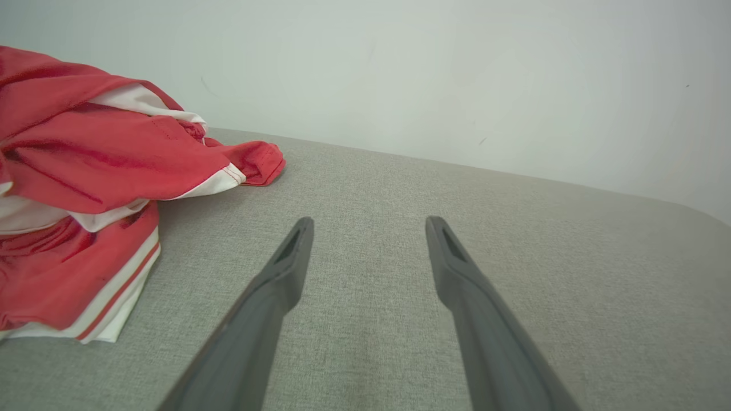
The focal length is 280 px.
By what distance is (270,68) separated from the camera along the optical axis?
54.2 cm

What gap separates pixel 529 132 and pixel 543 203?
1.015 ft

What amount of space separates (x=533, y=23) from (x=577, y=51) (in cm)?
11.1

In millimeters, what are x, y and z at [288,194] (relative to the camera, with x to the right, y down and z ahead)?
(-83, -27, 299)

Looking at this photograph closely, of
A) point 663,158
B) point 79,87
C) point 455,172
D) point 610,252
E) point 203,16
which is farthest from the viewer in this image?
point 663,158

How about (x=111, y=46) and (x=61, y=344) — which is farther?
(x=111, y=46)

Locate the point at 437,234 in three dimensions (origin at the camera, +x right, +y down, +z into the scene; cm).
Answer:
(2.5, 0.6, 9.8)

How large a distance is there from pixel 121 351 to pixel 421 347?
18.7 centimetres

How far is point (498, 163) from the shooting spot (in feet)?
2.097

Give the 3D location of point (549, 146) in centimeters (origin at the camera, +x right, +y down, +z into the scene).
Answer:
(41.8, -16.5, 61.5)

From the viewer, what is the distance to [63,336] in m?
0.147

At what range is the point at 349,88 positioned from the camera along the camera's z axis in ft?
1.839

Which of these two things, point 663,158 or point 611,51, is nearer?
point 611,51

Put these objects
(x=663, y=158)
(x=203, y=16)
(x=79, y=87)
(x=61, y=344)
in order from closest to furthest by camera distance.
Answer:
(x=61, y=344) < (x=79, y=87) < (x=203, y=16) < (x=663, y=158)

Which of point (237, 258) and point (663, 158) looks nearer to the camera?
point (237, 258)

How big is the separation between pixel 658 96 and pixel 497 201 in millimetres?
553

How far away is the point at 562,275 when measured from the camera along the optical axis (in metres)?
0.257

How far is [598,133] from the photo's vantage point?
0.597 meters

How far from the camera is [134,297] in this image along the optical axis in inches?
7.05

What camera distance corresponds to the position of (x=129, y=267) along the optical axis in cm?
17.7

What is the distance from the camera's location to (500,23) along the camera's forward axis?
0.495 m

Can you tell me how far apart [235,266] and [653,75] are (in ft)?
2.731

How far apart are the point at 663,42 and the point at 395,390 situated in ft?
2.604
